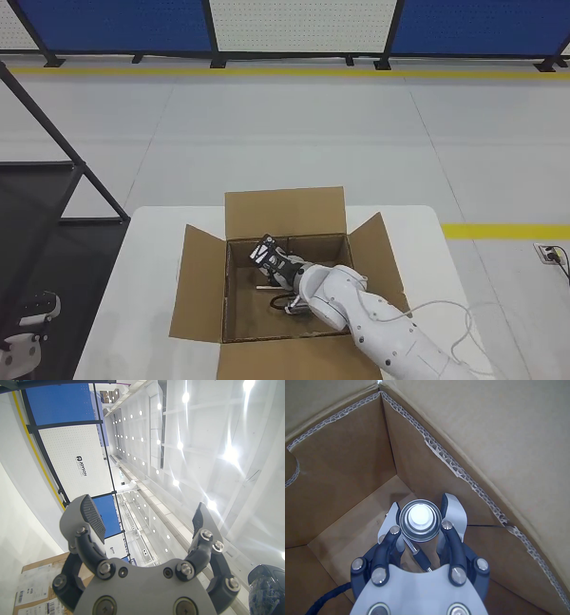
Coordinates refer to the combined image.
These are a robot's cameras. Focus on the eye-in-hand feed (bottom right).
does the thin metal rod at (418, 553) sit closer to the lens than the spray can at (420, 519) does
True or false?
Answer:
false
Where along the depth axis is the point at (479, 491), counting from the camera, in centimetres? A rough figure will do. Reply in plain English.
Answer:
The point at (479, 491) has a depth from the camera of 8 centimetres.
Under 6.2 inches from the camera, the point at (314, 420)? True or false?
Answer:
true
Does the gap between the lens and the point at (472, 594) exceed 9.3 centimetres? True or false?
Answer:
false
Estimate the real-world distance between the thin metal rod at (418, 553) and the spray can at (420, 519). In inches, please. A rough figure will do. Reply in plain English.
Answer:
The estimated distance from the spray can at (420, 519) to the thin metal rod at (418, 553) is 5 inches.
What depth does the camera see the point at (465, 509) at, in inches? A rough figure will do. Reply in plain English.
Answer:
The depth of the point at (465, 509) is 5 inches.
